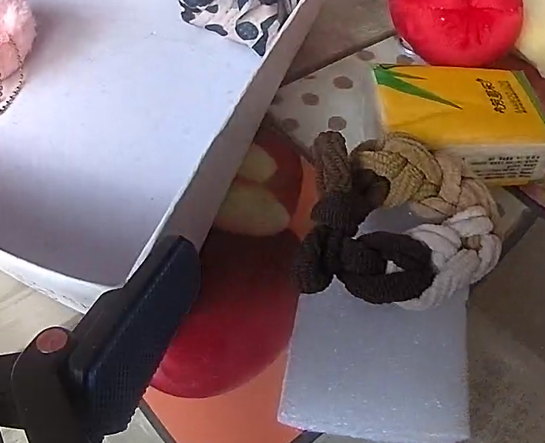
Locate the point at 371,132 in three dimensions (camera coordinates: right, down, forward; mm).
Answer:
(42, -38, 197)

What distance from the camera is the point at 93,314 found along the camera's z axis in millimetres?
88

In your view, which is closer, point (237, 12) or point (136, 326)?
point (136, 326)

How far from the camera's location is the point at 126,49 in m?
0.22

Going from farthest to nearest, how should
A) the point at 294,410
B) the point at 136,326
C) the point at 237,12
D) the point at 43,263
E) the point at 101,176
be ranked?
1. the point at 237,12
2. the point at 101,176
3. the point at 43,263
4. the point at 294,410
5. the point at 136,326

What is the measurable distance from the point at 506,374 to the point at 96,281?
0.14 meters

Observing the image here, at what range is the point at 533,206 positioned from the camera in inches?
6.81

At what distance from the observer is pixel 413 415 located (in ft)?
0.38

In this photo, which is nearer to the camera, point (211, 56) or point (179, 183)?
point (179, 183)

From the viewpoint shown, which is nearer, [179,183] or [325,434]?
[325,434]

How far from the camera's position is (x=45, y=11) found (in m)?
0.24

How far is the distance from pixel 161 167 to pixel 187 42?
78 mm

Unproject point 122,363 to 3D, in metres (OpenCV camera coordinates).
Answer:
(-0.029, 0.027, 0.084)

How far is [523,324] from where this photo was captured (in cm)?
14.7

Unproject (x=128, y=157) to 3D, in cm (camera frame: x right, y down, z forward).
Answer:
(-5.8, -2.3, 18.4)

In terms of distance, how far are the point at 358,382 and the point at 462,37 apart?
0.16 meters

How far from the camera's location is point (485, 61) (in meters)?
0.20

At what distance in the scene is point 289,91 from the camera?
0.687 feet

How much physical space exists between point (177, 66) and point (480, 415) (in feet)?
0.62

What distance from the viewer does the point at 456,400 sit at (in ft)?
0.38

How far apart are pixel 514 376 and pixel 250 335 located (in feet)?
0.28

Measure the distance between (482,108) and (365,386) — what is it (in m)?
0.11

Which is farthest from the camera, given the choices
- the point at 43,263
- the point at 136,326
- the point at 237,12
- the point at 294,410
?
the point at 237,12
